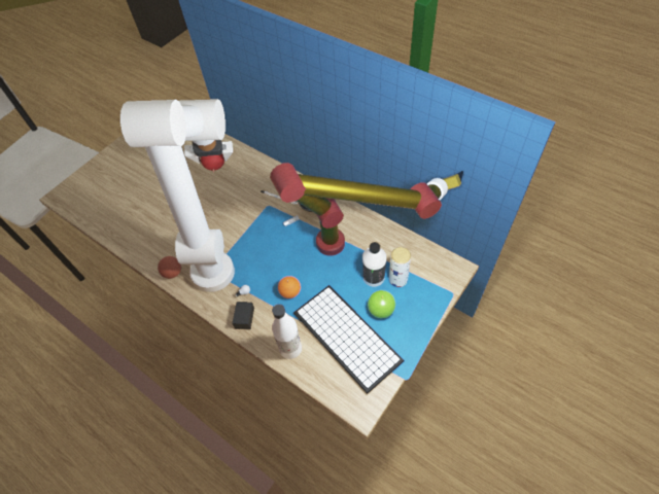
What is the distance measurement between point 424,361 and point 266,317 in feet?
2.917

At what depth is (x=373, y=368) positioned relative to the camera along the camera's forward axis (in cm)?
127.1

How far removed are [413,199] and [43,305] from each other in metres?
0.869

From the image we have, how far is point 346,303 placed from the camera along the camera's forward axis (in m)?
1.382

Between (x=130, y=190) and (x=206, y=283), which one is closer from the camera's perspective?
(x=206, y=283)

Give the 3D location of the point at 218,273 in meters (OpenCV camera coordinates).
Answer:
(-0.317, 0.075, 1.426)

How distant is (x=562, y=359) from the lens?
78.51 inches

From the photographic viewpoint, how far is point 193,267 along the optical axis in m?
1.452

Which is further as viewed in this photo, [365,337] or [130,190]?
[130,190]

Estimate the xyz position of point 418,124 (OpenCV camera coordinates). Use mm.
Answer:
(267, -368, 1491)

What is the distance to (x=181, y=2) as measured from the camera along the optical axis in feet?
5.817

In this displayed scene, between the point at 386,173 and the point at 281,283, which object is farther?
the point at 386,173

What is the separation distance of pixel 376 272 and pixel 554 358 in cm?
107.6

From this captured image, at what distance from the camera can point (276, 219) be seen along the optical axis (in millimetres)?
1575

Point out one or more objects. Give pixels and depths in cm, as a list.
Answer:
- bottle (285, 332): 119.3 cm
- ball (169, 267): 142.7 cm
- block (243, 315): 135.4 cm

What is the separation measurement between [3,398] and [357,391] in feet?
5.324

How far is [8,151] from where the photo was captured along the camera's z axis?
217.5 cm

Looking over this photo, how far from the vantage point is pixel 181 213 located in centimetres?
120.9
